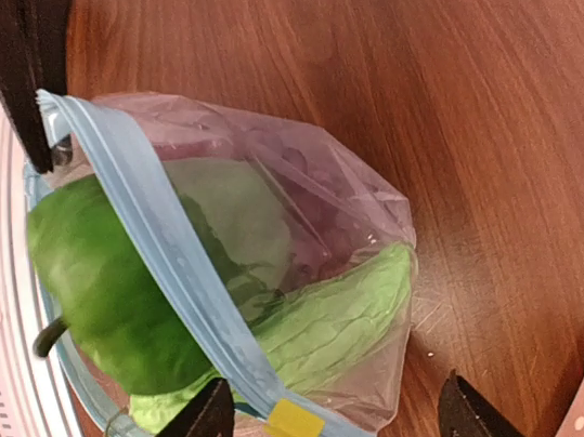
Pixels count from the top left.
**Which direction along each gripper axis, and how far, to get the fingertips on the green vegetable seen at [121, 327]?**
Head 0.058 m to the left, 0.023 m up and 0.000 m forward.

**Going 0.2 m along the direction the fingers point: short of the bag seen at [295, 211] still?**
no

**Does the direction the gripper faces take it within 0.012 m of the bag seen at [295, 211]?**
no

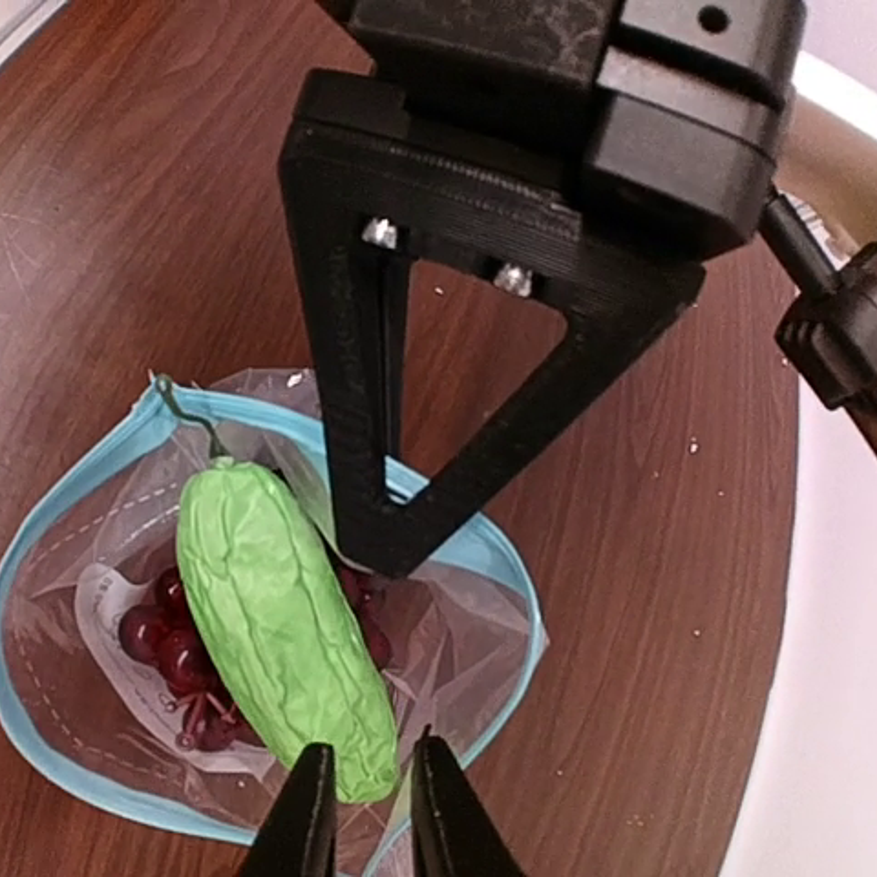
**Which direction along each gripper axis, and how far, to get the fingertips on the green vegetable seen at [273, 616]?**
Head 0.021 m to the left, 0.001 m up and 0.038 m forward.

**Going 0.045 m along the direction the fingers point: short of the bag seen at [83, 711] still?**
yes

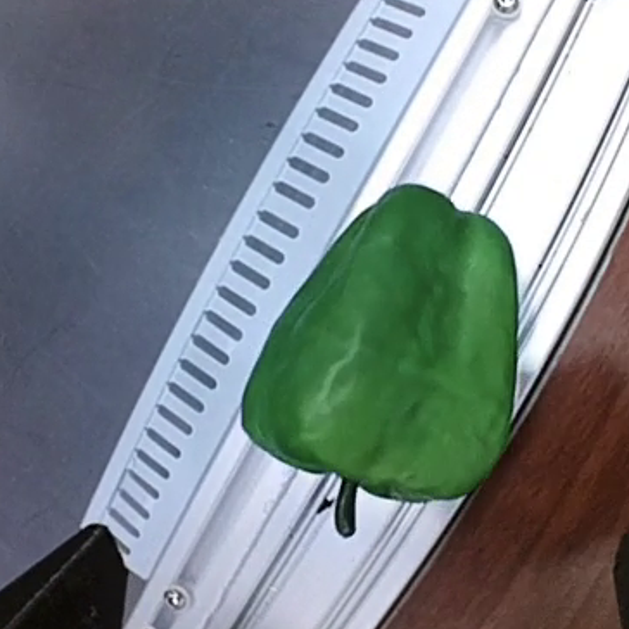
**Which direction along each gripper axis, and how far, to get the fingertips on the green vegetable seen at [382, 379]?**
Head 0.003 m to the right, 0.004 m up and 0.052 m forward.

